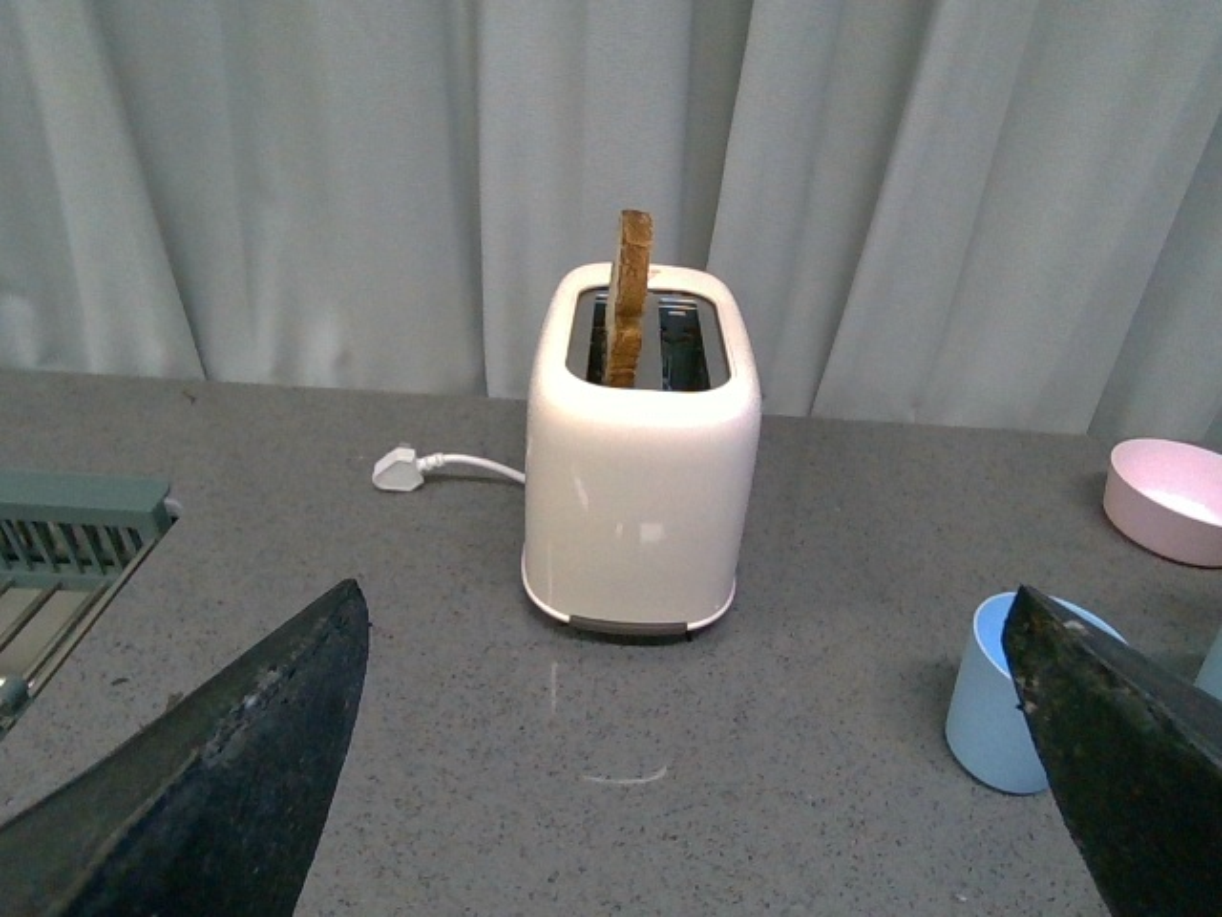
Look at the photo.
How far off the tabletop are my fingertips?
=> 0.280 metres
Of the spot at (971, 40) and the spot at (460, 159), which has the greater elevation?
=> the spot at (971, 40)
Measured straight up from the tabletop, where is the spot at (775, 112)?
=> 0.266 metres
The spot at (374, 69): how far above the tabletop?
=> 0.275 metres
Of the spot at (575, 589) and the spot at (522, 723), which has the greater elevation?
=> the spot at (575, 589)
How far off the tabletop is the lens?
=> 0.351 metres
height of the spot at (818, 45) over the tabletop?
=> 0.311 metres
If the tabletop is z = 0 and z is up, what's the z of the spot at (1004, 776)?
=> 0.016 metres
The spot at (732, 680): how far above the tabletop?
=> 0.000 metres
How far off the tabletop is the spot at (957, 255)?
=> 0.169 metres
